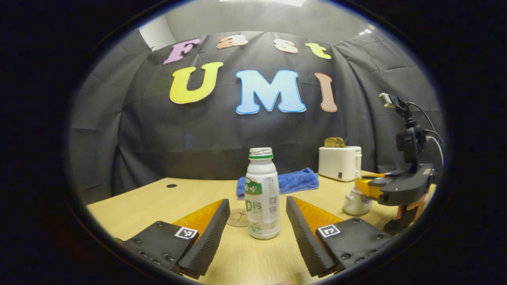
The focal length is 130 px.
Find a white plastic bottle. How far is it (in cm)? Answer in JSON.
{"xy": [261, 180], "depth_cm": 19.1}
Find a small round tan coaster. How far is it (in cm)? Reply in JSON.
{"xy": [238, 219], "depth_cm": 27.6}
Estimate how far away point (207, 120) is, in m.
0.64
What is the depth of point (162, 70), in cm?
63.2
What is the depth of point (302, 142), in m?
0.67
